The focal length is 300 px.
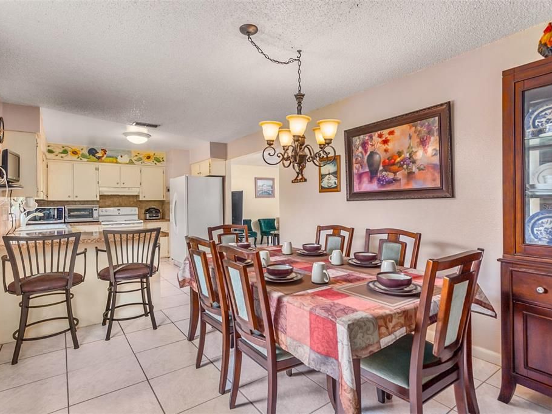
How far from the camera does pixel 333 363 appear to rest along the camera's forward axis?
1.26 metres

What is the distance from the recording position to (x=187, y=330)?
9.45ft

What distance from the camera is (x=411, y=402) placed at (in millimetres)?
1289

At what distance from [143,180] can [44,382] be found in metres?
4.74

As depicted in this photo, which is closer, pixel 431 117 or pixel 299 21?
pixel 299 21

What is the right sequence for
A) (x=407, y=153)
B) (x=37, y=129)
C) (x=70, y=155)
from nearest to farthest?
(x=407, y=153), (x=37, y=129), (x=70, y=155)

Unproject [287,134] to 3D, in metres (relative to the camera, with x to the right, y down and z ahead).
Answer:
(0.09, -0.55, 2.32)

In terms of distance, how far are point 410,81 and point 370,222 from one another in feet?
4.47

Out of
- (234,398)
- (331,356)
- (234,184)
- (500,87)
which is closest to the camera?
(331,356)

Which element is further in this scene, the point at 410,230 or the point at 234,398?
the point at 410,230

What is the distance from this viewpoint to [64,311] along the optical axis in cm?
290

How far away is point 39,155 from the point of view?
359cm

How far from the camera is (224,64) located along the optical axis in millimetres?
2458

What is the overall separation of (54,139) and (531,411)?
6776 millimetres

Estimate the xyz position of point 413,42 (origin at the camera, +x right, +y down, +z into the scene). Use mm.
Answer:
(991, -1184, 2226)

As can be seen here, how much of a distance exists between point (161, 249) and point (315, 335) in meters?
5.59

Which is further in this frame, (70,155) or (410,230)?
(70,155)

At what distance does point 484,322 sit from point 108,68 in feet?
11.8

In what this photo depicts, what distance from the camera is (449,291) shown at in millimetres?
1267

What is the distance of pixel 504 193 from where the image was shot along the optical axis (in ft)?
6.11

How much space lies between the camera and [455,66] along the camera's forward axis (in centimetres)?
247

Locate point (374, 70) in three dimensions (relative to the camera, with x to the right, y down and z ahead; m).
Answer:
(0.85, -1.19, 2.68)

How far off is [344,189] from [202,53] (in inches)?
77.9
